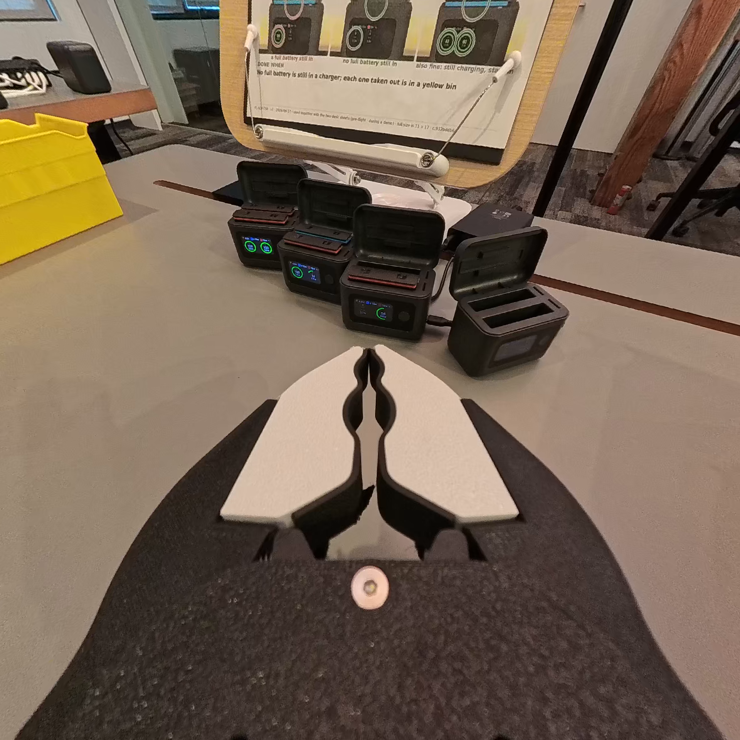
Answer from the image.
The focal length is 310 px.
(1) what's the real distance the spot at column 522, row 182 to the spot at column 332, row 364
(1) 645.3 centimeters (2) 61.4 centimeters (3) 294.6 centimeters (4) 134.5 centimeters
Solution: 3
(2) What is the depth value of the spot at column 396, row 105?
(1) 45.1 centimeters (2) 71.5 centimeters (3) 28.5 centimeters (4) 113.1 centimeters
Solution: 3
(3) If you measured straight from the spot at column 441, row 61 to the spot at column 722, row 418 with a ruler, what would you get?
(1) 63.5 centimeters (2) 36.0 centimeters
Solution: 2
